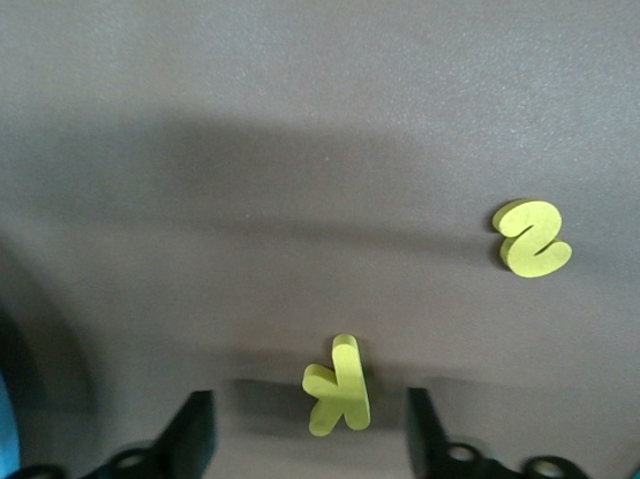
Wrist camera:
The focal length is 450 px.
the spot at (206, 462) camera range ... 14.9 cm
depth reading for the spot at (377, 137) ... 14.1 cm
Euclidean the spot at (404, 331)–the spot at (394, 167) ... 5.7 cm
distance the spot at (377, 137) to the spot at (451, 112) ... 2.4 cm
